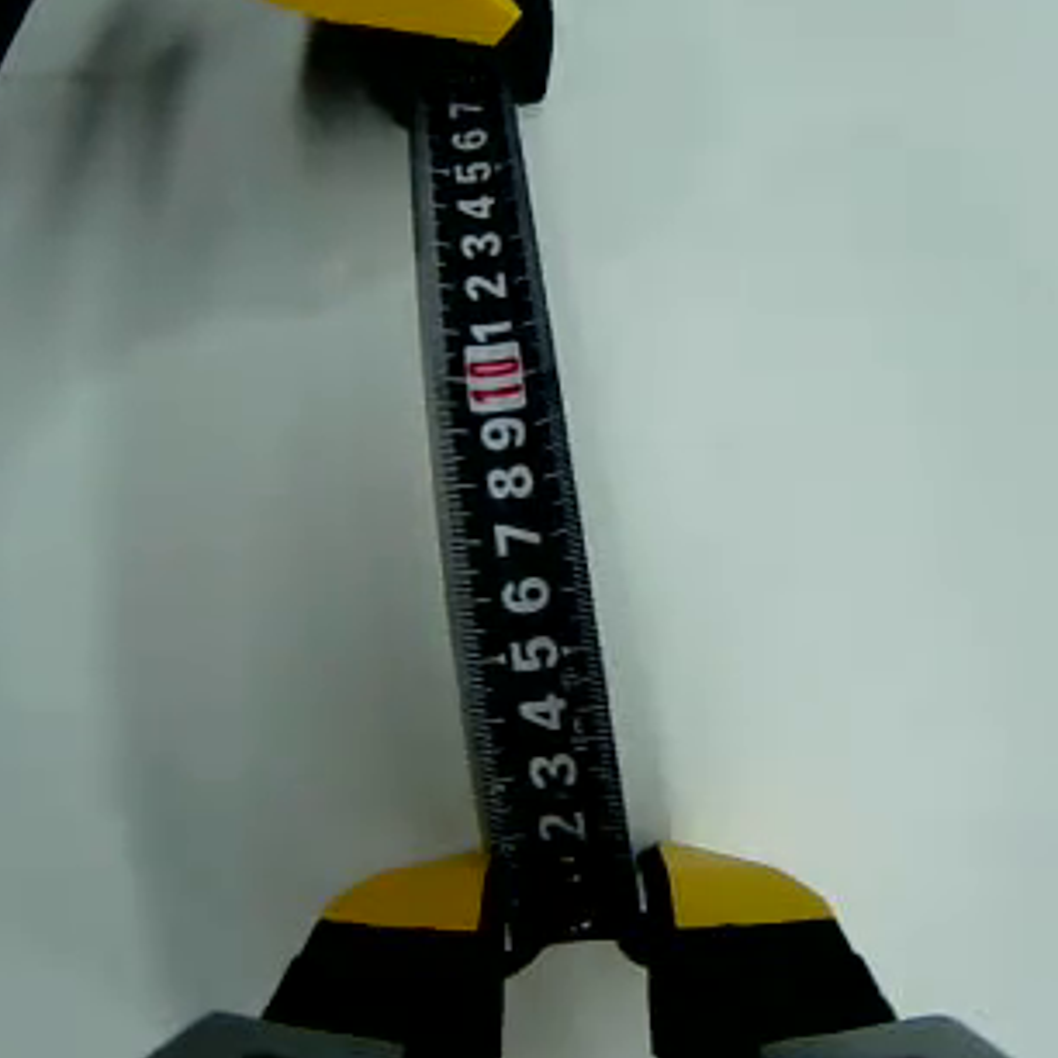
1. How far into the scene is the black tape measure, counting from the camera, in inches? No need to be exact. Just the number.
5
